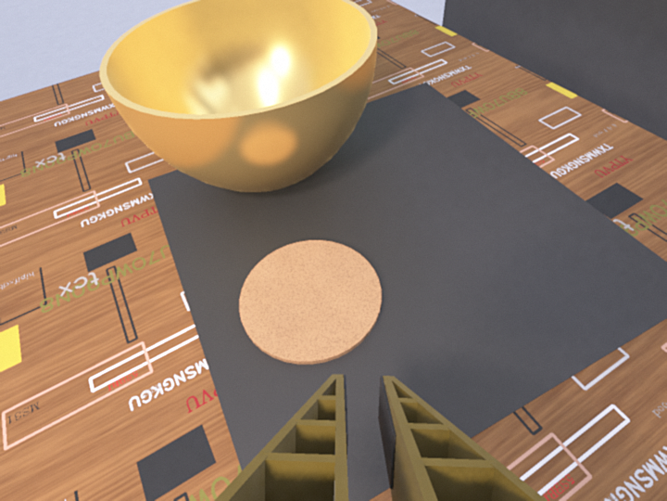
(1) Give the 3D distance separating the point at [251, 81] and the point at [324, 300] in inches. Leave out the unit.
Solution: 9.4
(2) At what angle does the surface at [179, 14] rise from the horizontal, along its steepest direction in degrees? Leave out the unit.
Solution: 88
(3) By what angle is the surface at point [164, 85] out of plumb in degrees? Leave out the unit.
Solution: 21
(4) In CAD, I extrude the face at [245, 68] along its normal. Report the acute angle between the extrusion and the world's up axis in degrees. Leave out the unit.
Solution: 62
